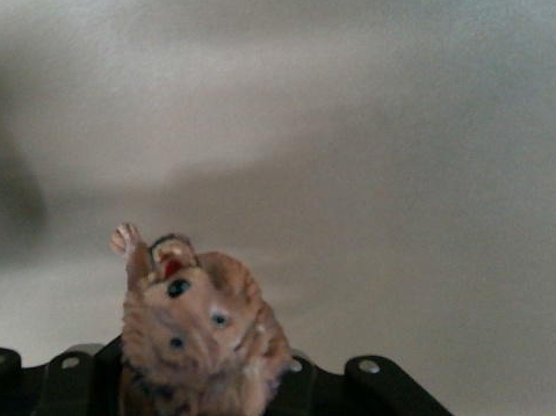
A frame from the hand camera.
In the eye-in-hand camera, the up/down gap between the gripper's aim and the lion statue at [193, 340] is 3.1 centimetres up.
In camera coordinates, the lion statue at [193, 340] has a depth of 10.0 centimetres.
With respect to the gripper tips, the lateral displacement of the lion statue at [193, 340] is 0.4 centimetres right.
